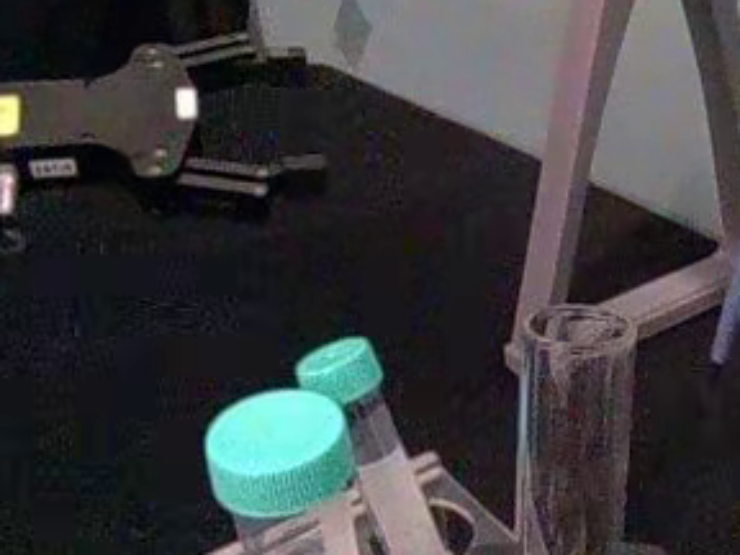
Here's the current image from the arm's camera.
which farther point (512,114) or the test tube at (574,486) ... point (512,114)
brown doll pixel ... not in frame
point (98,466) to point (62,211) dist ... 309 mm
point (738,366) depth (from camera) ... 465 mm
